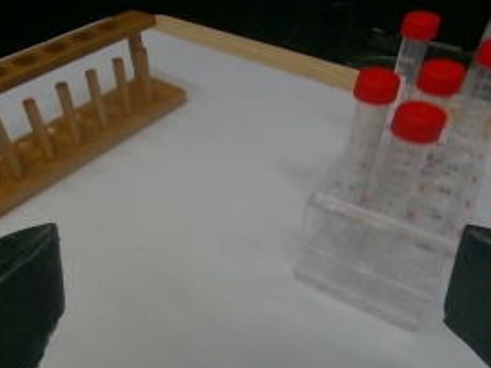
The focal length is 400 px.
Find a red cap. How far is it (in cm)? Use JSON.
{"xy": [377, 82], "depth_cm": 19.1}
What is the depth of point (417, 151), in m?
0.176
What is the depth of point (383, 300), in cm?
23.3
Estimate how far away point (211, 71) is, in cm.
48.8
